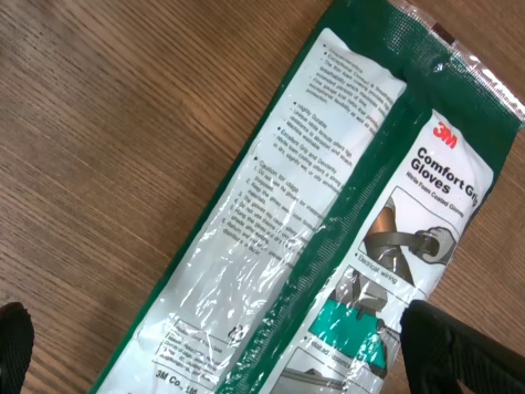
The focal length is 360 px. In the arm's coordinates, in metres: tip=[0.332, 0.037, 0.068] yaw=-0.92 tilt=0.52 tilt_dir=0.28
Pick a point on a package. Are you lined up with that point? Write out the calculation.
Package: at (356, 187)
Spot straight below the gripper: (187, 275)
Error right in the image ~ 0.085 m
Error up in the image ~ 0.041 m
Image right, in the arm's axes = (cos(yaw), sin(yaw)) = (cos(-0.92), sin(-0.92)) = (0.606, -0.796)
Image up, in the arm's axes = (-sin(yaw), cos(yaw)) = (0.796, 0.606)
Move = error right * image right + error up * image up = 0.085 * (0.606, -0.796) + 0.041 * (0.796, 0.606) = (0.084, -0.043) m
Goal = tip + move = (0.332, 0.037) + (0.084, -0.043) = (0.416, -0.006) m
Distance to move = sqrt(0.084**2 + (-0.043)**2) = 0.094 m
Lined up (within 0.02 m)? 0.094 >= 0.02, so no
